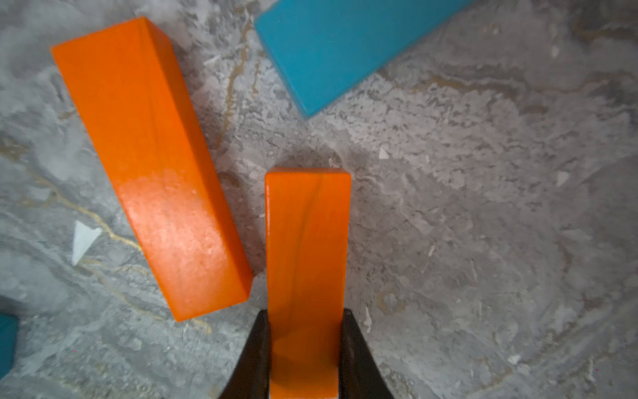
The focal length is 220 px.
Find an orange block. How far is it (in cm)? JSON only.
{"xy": [306, 194], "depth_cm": 7.4}
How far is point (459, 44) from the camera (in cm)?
8.1
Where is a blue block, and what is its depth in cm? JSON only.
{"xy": [322, 36], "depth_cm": 6.7}
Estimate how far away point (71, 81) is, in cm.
6.6
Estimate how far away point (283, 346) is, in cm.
8.2
